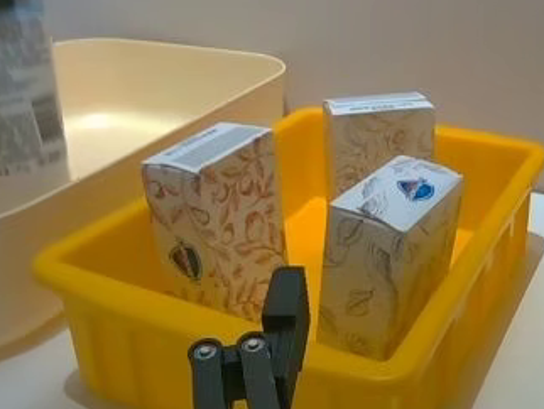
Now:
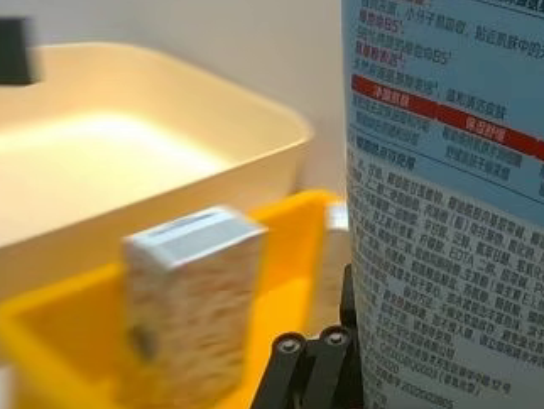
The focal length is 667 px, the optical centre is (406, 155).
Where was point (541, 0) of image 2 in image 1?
moved
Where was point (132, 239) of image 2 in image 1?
[149, 161]
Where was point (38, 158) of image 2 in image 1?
hidden
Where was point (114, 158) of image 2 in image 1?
[102, 146]
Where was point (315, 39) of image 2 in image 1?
out of view
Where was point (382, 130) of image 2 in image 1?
moved
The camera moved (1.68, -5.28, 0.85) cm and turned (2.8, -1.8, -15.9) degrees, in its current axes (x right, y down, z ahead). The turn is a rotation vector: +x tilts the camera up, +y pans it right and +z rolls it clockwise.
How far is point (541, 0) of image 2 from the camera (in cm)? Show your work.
Same point in image 1: it moved, so can't triangulate
Depth by eye ~ 8.9 cm
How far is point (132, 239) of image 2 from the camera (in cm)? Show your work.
Same point in image 1: (149, 161)
Lens distortion: small
Without the rotation = (149, 161) rotated by (-2.8, 1.8, 15.9) degrees = (176, 126)
Shift in y = 126 - 239 = -113 px
Pixels from centre = 126 - 155 = -29 px
Depth = (focal length * move down - pixels from centre * move ahead) / shift = (667 * (-5.28) - (-29) * 0.85) / (-113) = (-3521.76 - (-24.65)) / (-113) = -3497.11 / (-113) = 30.9 cm
